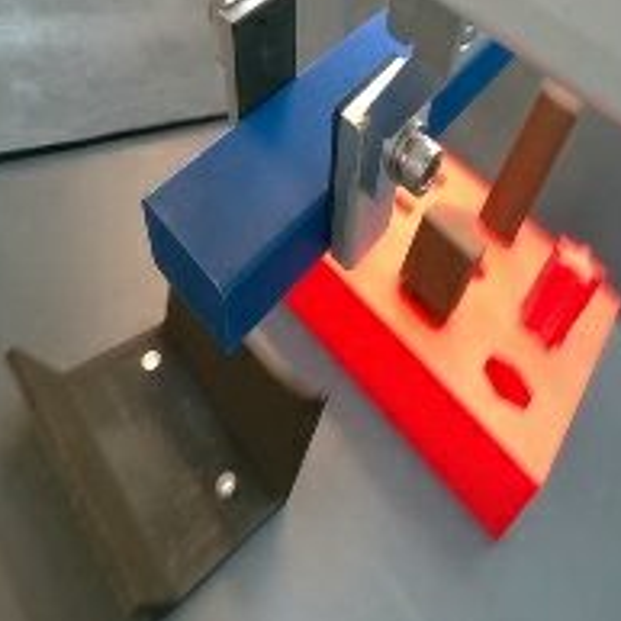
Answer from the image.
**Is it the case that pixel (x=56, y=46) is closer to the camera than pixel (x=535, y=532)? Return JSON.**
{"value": false}

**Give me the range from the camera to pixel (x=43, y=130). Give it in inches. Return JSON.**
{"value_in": 15.3}

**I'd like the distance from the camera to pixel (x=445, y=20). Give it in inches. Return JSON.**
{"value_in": 4.1}

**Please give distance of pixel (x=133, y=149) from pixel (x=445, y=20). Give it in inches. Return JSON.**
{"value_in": 15.3}

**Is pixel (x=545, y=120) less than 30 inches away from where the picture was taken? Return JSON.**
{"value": true}

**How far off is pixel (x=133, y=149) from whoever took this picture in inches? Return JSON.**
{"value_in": 17.2}

